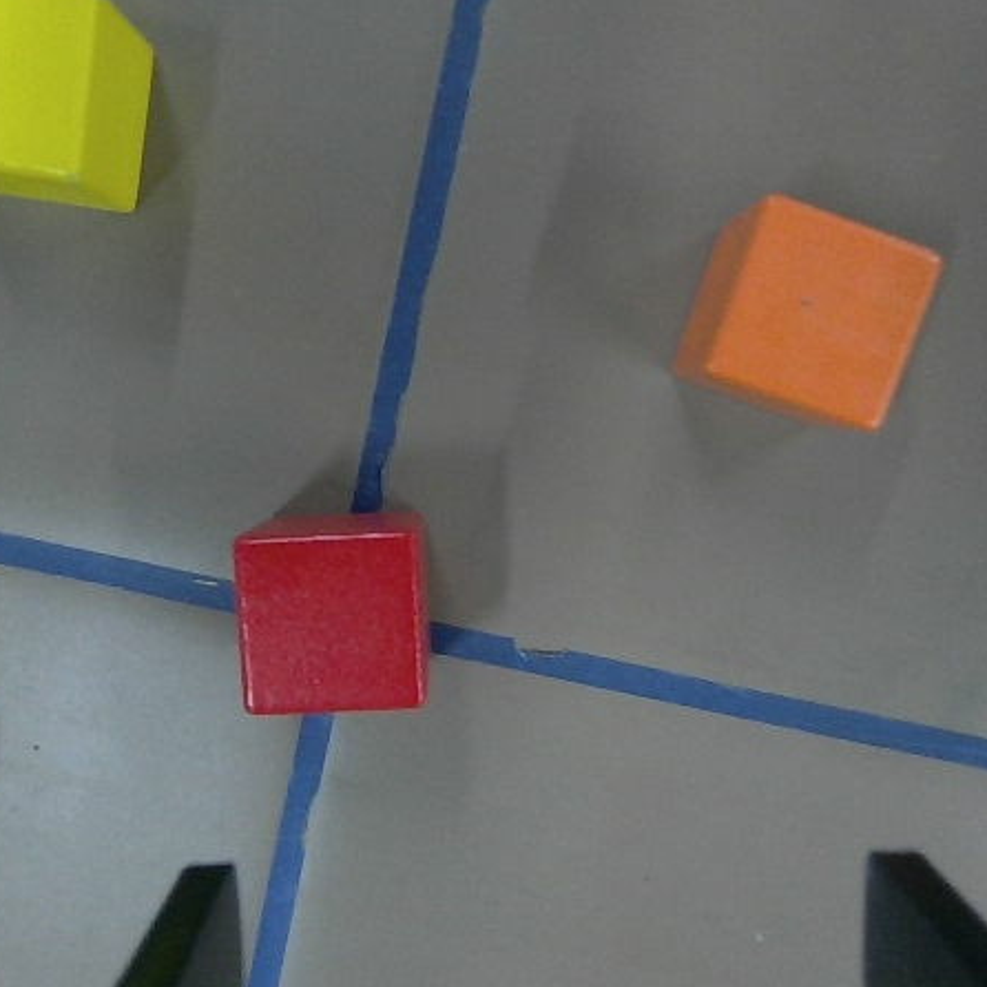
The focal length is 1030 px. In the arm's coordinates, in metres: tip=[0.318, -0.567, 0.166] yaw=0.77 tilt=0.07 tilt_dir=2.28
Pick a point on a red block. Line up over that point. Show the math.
Red block: pixel (335, 620)
Going straight down, the gripper lands at: (507, 670)
Error right in the image: about -0.046 m
Error up in the image: about 0.024 m
Image right, in the arm's axes = (cos(yaw), sin(yaw)) = (cos(0.77), sin(0.77)) = (0.718, 0.696)
Image up, in the arm's axes = (-sin(yaw), cos(yaw)) = (-0.696, 0.718)
Move = error right * image right + error up * image up = -0.046 * (0.718, 0.696) + 0.024 * (-0.696, 0.718) = (-0.050, -0.015) m
Goal = tip + move = (0.318, -0.567) + (-0.050, -0.015) = (0.268, -0.582) m
Distance to move = sqrt((-0.050)^2 + (-0.015)^2) = 0.052 m
Lined up before moving (within 0.02 m)? 0.052 >= 0.02, so no
